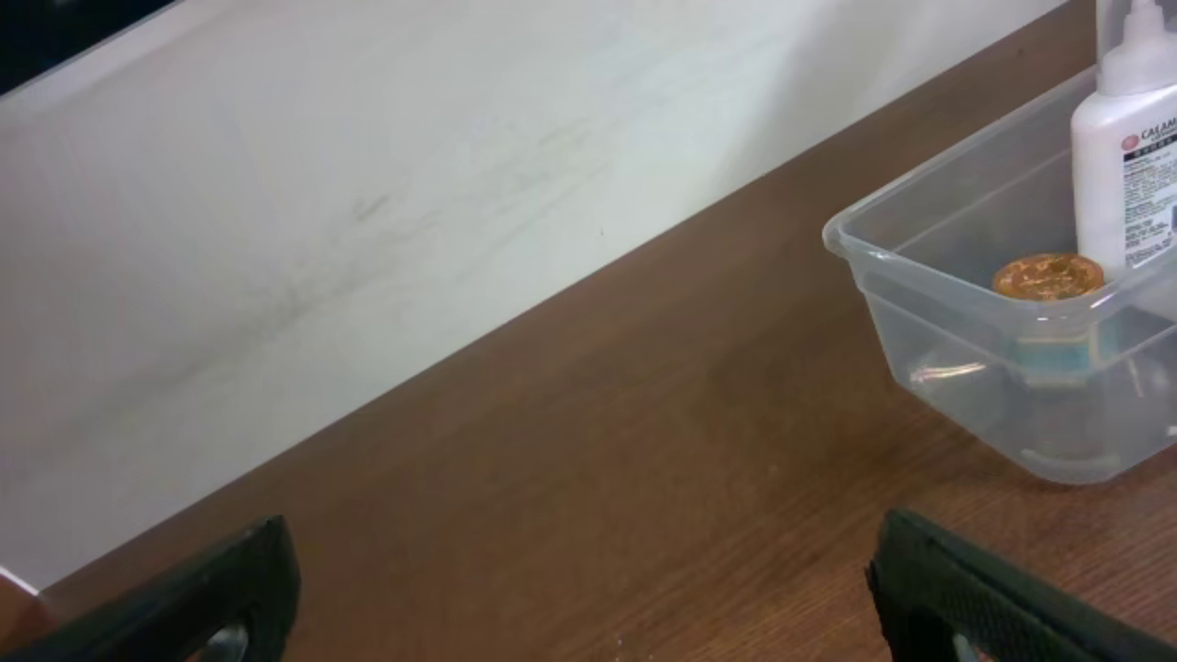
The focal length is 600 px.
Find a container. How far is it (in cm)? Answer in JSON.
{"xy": [1049, 376], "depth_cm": 21.1}
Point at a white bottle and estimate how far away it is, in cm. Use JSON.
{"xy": [1126, 118], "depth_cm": 25.9}
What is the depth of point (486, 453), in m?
0.455
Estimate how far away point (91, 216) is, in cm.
51.7
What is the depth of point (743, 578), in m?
0.274
